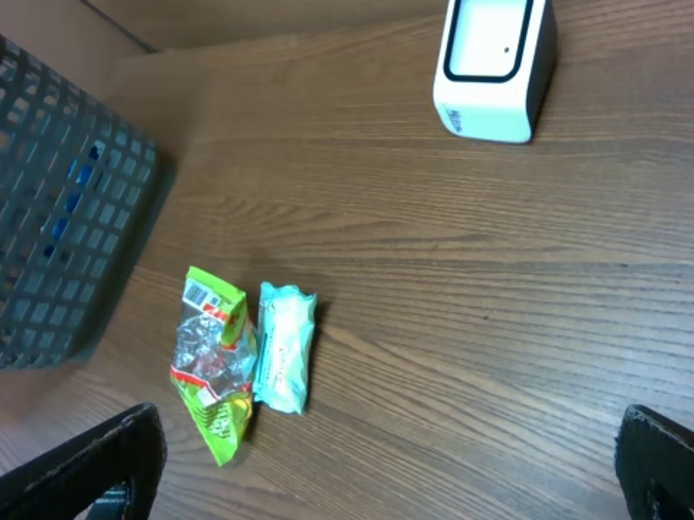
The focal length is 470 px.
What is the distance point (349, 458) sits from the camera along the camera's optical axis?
0.428 meters

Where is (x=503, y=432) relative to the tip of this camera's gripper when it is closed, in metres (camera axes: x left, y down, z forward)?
(-0.116, 0.102, 0.265)

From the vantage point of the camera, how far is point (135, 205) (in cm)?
67.8

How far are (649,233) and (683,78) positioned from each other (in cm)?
13.7

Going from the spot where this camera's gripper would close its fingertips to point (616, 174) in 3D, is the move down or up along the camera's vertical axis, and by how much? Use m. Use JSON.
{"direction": "up", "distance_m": 0.105}

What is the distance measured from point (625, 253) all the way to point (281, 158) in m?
0.414

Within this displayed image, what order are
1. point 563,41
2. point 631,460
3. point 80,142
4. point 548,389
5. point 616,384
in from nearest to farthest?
point 631,460, point 616,384, point 548,389, point 563,41, point 80,142

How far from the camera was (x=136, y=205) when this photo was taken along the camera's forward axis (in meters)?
0.680

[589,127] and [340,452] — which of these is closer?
[589,127]

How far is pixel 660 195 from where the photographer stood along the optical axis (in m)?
0.344

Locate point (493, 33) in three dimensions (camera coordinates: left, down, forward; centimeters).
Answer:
(-12.4, -19.1, 38.4)

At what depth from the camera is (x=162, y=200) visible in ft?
2.349

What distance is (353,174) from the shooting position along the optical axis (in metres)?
0.529

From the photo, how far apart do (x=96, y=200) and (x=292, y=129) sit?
27.1 centimetres

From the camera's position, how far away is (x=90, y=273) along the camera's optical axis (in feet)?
2.153

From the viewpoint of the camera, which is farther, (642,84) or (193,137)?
(193,137)

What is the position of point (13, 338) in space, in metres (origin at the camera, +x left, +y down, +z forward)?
(0.405, 0.096, 0.607)

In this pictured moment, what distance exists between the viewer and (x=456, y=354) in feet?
1.314

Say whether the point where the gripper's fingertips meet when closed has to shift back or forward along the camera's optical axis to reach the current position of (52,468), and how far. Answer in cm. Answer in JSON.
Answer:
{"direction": "back", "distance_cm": 2.3}

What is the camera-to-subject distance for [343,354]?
0.466 metres

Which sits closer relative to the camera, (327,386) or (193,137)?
(327,386)

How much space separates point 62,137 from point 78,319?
0.242 meters

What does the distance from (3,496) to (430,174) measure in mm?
442

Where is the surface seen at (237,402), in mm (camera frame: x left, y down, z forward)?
(108, 143, 482)

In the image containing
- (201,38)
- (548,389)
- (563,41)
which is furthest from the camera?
(201,38)

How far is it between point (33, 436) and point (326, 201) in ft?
1.880

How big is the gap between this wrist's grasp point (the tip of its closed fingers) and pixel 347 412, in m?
0.366
